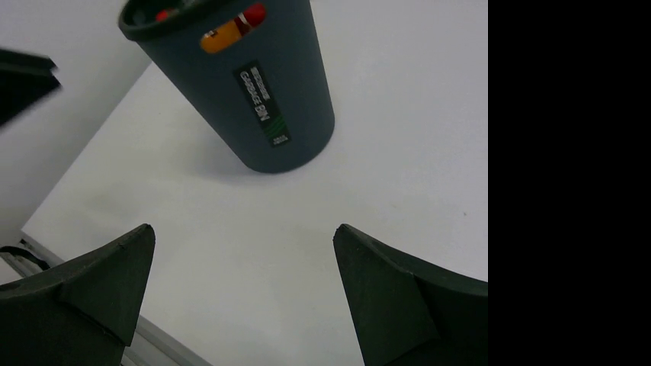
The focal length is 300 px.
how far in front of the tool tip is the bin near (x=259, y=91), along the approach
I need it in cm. Around 18.6 cm
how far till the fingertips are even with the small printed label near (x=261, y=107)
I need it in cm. Around 18.7 cm
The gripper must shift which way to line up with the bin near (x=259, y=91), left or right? Right
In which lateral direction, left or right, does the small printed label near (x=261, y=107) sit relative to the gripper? Right
